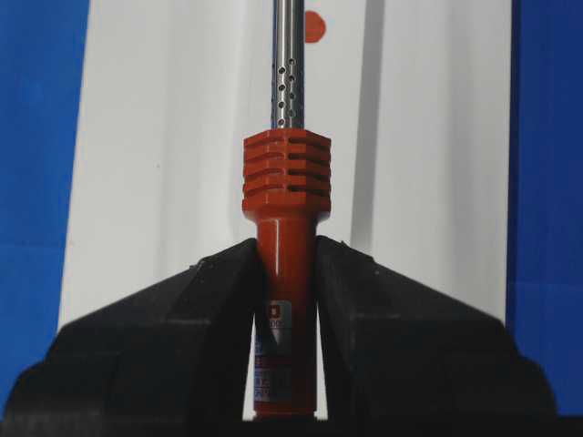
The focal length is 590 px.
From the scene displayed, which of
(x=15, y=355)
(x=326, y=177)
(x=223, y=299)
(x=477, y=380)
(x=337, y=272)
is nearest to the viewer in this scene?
(x=477, y=380)

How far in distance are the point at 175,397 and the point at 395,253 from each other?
24.9 centimetres

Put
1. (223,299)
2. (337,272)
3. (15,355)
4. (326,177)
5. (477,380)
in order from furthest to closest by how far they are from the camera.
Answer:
1. (15,355)
2. (326,177)
3. (337,272)
4. (223,299)
5. (477,380)

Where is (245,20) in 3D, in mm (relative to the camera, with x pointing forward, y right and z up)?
(316, -23, 110)

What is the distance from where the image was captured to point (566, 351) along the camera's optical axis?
0.313 metres

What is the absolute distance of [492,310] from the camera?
309mm

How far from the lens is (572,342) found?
0.314 metres

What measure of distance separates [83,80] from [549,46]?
0.842 ft

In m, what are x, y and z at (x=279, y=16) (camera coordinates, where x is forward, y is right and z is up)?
(0.162, -0.002, 0.057)

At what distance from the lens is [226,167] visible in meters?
0.305

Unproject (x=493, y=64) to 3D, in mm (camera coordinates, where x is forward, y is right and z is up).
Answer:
(328, 114, 90)

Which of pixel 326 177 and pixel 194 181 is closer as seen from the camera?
pixel 326 177

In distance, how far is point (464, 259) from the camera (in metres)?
0.311

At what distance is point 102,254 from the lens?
0.294 meters

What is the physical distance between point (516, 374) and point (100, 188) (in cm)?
25.8

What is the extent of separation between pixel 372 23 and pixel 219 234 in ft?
0.469

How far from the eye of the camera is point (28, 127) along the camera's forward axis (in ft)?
1.002

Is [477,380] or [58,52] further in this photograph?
[58,52]

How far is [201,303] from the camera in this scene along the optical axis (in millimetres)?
93

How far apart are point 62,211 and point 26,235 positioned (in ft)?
0.069

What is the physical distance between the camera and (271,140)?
0.503 ft

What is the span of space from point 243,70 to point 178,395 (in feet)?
0.864

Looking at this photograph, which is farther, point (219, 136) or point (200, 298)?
point (219, 136)
